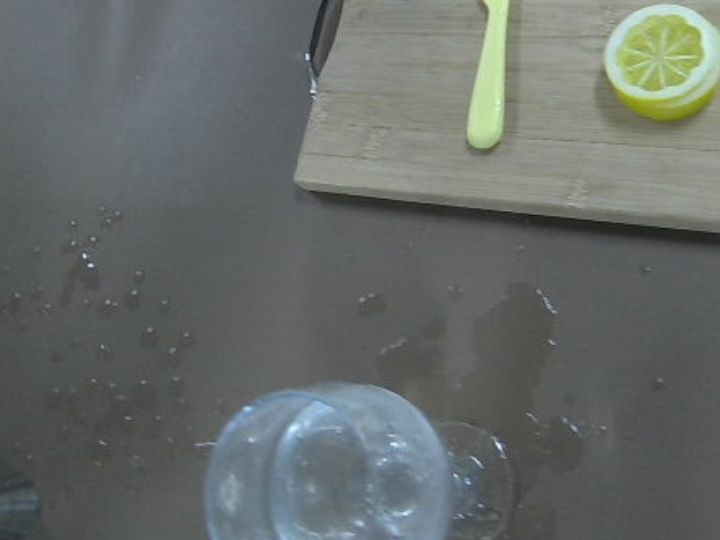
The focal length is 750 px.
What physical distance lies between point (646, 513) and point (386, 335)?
173 millimetres

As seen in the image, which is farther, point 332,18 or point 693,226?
point 332,18

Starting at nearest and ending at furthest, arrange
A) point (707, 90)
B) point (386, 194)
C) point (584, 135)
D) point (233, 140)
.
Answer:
point (707, 90) → point (584, 135) → point (386, 194) → point (233, 140)

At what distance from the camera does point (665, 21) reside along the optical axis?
1.309ft

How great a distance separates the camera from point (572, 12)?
17.48 inches

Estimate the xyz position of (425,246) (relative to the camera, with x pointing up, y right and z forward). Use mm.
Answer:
(15, 40, 463)

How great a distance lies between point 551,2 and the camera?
1.480ft

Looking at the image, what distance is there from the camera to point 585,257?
16.62 inches

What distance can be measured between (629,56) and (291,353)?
269 mm

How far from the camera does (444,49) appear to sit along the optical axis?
1.550 ft

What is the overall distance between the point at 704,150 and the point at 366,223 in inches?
8.13

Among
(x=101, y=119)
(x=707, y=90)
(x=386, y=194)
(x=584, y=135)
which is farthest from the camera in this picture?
(x=101, y=119)

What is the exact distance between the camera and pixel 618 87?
40.0 centimetres

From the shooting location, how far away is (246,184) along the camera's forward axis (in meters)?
0.529

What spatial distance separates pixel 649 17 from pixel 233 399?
33.9 centimetres

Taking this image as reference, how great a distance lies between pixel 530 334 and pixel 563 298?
0.027 metres

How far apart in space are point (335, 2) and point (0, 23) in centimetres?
33.3

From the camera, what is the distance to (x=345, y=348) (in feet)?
1.533

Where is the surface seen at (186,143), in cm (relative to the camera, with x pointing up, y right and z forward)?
(9.3, -12.8, 56.0)

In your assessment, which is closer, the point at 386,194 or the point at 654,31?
the point at 654,31

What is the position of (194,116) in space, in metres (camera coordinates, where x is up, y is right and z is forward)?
(0.114, -0.123, 0.563)

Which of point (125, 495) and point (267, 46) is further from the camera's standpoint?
point (267, 46)

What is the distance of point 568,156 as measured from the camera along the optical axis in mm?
423
